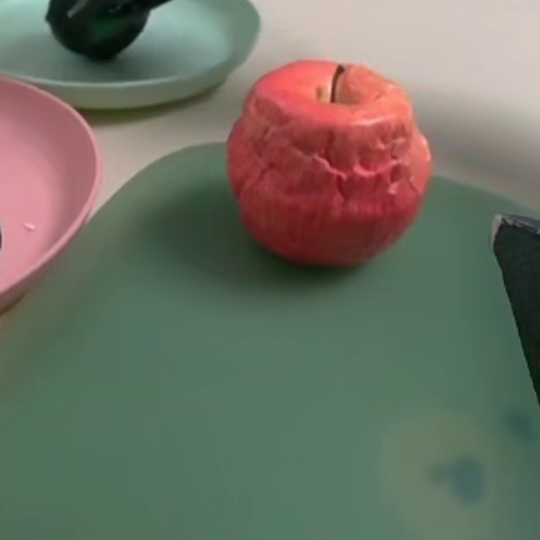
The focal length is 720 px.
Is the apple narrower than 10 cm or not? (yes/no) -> Yes
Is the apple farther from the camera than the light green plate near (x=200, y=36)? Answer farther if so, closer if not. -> Closer
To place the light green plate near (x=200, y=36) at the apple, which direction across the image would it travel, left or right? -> Right
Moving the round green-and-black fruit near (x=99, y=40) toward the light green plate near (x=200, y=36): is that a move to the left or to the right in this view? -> Right
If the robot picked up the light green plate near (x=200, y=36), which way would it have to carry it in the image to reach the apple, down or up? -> Down
